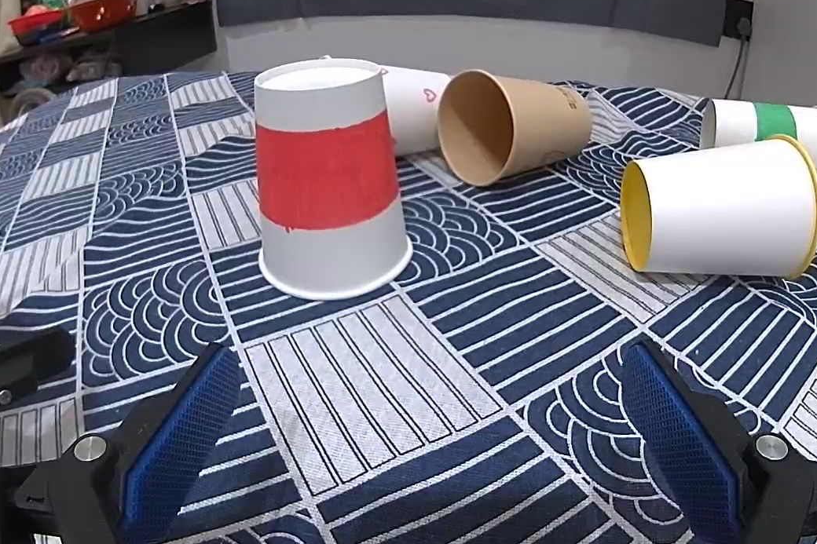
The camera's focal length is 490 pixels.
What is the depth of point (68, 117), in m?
0.476
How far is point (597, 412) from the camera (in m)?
0.152
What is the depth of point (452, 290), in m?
0.212
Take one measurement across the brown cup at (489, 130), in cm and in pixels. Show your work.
Physical span: about 9.8 cm
Endpoints: (438, 120), (582, 148)
Span in the image = sqrt((582 - 438)^2 + (148 - 120)^2) = 147 px
